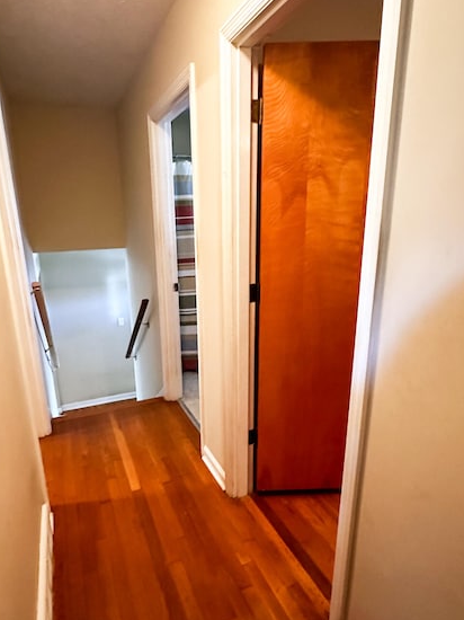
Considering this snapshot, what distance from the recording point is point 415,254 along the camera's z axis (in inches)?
33.8

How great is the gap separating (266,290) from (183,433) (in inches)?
52.3

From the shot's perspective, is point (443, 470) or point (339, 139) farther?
point (339, 139)

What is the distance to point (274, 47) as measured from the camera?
61.9 inches

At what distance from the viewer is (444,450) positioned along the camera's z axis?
83 centimetres

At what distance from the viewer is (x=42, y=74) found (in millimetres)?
2659

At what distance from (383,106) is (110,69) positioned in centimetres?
241

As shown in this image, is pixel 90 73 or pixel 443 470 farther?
pixel 90 73

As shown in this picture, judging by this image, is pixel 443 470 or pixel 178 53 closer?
pixel 443 470

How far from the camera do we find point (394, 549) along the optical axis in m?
0.98

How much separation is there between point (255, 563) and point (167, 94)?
2.38 m

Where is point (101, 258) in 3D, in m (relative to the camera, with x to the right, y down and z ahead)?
(-1.75, -0.66, 5.02)

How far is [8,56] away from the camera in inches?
92.4

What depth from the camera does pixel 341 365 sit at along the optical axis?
1902mm

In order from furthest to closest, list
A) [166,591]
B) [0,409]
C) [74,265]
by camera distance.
[74,265], [166,591], [0,409]

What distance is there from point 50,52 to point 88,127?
45.9 inches

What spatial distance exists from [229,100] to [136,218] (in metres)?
1.93

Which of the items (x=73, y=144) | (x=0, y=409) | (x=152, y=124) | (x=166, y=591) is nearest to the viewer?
(x=0, y=409)

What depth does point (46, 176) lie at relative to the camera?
3421 millimetres

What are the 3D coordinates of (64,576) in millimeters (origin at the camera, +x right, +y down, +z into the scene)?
(-700, 1113, 1490)

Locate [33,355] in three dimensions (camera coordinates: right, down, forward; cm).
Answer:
(-129, 30, 238)

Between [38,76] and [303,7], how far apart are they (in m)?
1.96

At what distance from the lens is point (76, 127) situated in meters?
3.43
